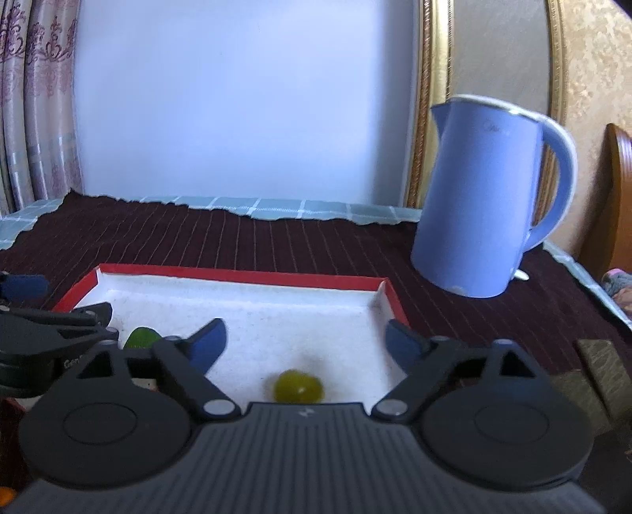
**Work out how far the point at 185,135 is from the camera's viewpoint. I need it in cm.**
About 81 centimeters from the camera.

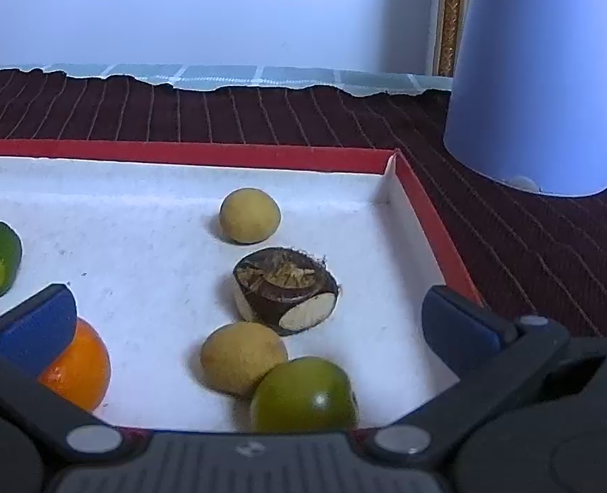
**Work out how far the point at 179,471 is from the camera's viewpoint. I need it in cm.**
About 6 centimeters from the camera.

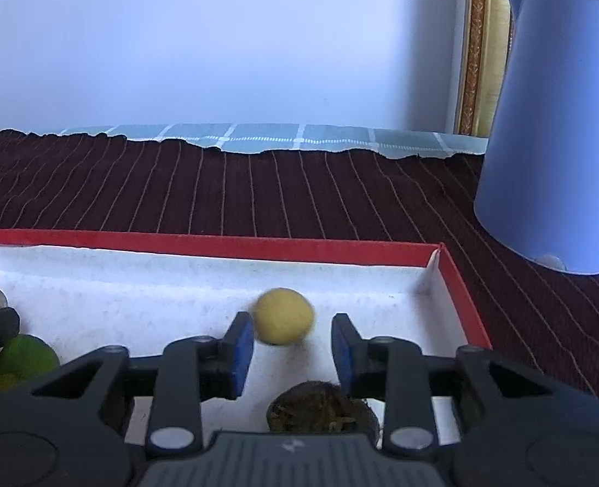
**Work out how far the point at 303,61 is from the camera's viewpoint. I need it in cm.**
About 70 centimeters from the camera.

